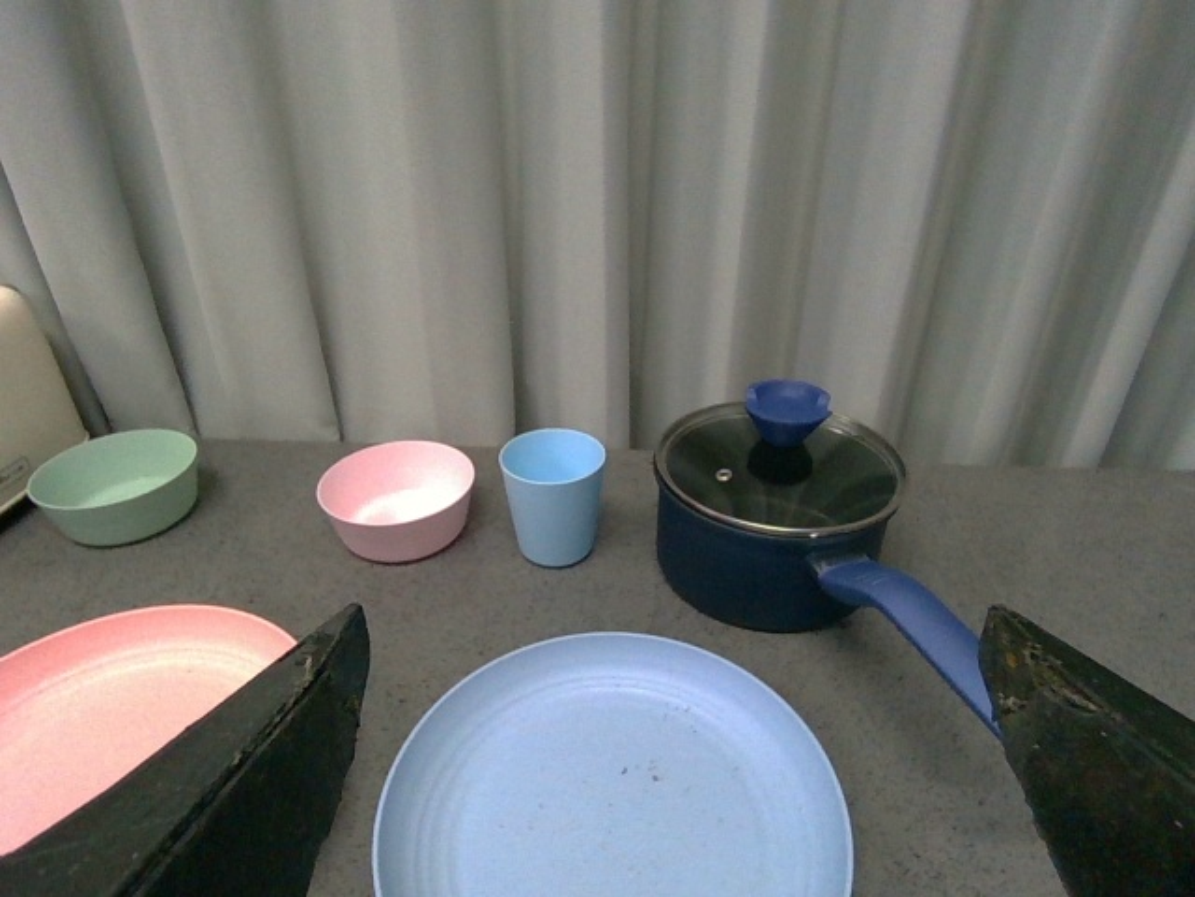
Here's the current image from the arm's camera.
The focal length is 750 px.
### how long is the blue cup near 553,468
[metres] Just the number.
0.106

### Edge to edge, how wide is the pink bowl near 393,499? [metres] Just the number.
0.114

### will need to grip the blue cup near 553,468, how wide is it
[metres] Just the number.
0.065

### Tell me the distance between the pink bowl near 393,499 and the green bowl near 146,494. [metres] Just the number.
0.185

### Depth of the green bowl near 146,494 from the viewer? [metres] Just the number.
0.569

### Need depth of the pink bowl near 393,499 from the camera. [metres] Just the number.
0.624

